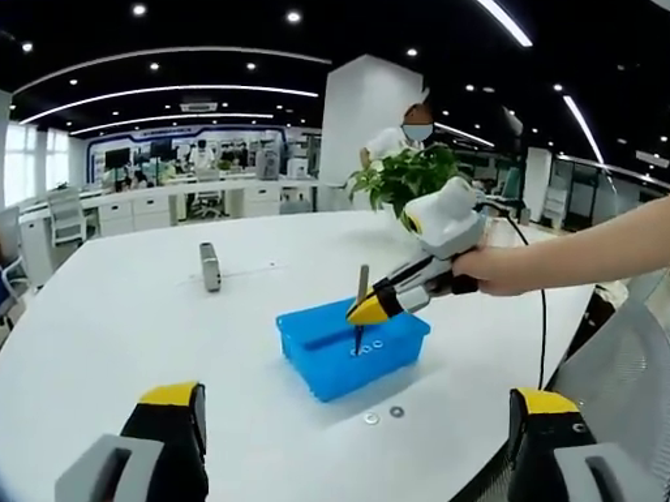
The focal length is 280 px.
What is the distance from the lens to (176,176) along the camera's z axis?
4467mm

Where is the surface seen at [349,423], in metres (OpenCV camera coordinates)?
(0.012, 0.176, 0.242)

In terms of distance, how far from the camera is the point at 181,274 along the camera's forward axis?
56.4 centimetres

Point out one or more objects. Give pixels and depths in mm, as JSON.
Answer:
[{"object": "table washers", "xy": [373, 419], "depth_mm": 246}, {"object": "container", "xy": [320, 356], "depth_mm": 341}]

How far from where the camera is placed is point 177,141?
4.609 meters

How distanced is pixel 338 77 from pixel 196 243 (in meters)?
3.248

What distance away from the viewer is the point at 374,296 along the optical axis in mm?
303

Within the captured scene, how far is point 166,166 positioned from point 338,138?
338.3cm

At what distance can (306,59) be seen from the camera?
122.19 inches

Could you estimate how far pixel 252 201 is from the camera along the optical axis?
263.3 cm

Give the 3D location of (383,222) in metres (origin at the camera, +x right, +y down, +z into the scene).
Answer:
(0.210, -0.124, 1.171)

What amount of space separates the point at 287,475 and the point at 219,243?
2.376 ft

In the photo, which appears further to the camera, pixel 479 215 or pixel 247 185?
pixel 247 185

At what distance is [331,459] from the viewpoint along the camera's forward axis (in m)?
0.198

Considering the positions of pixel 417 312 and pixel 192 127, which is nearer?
pixel 417 312

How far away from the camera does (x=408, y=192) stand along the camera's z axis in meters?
0.768

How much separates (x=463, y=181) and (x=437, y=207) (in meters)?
0.040

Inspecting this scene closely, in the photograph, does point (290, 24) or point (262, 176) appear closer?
point (290, 24)
